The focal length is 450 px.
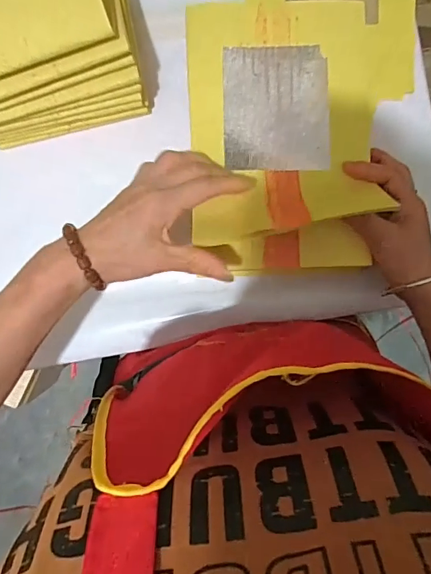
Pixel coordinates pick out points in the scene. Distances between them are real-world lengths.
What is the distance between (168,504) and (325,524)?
61mm

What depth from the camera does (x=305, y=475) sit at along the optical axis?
0.606 feet

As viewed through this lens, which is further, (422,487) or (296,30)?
(296,30)

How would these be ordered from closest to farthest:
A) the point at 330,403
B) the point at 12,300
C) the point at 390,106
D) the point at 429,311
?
the point at 330,403 < the point at 12,300 < the point at 429,311 < the point at 390,106

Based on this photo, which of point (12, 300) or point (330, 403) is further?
point (12, 300)

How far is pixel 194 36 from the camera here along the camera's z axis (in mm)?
389

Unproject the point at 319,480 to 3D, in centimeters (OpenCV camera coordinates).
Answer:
(4.2, 7.8, 18.2)

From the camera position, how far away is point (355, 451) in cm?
19.0

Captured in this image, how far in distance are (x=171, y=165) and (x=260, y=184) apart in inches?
3.04

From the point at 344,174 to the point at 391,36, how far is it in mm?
174

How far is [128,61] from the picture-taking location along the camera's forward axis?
0.37 m

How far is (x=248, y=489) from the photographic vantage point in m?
0.18

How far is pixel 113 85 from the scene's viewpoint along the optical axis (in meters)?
0.38

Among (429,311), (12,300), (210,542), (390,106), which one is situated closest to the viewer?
(210,542)

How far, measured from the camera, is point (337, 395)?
23.5 cm

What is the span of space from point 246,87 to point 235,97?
1.3 centimetres

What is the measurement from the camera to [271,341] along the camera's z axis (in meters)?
0.33

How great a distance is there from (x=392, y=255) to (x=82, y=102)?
30.0cm

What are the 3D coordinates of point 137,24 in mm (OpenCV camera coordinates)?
(-75, -251, 433)

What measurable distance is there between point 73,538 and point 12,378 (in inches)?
6.51

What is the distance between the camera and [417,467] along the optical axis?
0.18 metres

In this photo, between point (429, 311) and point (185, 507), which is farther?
point (429, 311)

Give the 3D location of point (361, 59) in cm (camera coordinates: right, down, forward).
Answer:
(12.6, -19.7, 38.5)
